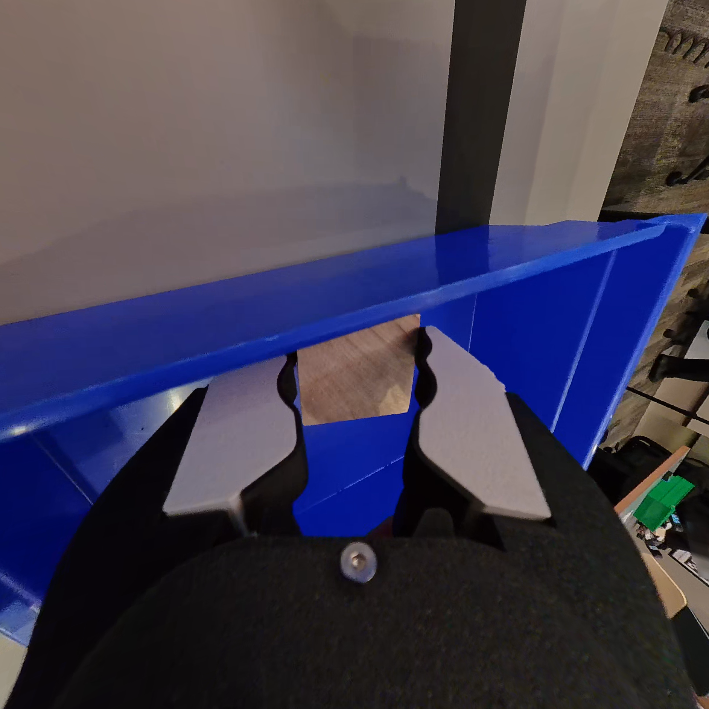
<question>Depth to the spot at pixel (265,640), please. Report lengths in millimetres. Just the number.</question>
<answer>42</answer>
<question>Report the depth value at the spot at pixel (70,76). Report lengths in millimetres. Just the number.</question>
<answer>95</answer>
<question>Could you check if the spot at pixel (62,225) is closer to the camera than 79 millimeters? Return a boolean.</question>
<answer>false</answer>
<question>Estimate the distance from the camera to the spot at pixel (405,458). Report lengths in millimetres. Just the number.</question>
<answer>80</answer>
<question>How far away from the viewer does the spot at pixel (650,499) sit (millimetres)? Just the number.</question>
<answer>1633</answer>
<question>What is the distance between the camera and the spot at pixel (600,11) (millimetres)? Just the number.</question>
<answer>177</answer>
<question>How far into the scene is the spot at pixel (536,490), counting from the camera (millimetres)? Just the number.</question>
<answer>64</answer>
